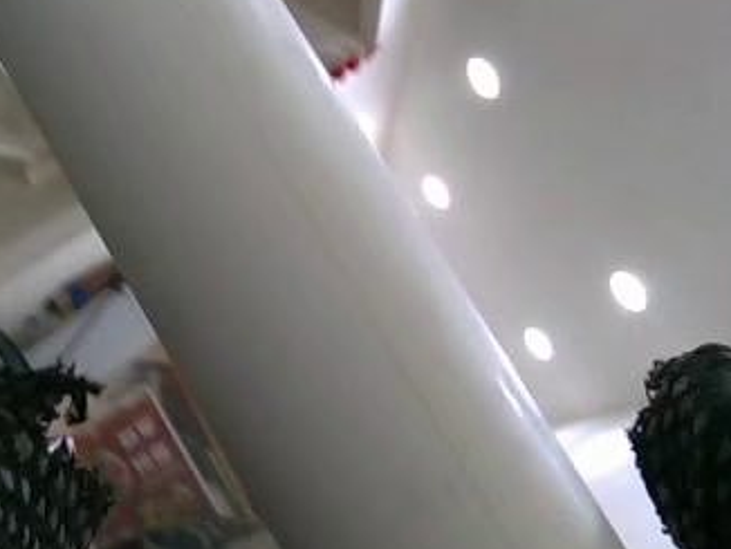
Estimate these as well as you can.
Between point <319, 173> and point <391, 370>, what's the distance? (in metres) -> 0.020 m
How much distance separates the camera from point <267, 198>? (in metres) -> 0.081 m
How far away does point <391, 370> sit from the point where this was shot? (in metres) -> 0.079 m
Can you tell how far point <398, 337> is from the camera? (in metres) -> 0.080 m
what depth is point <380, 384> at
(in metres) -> 0.078 m
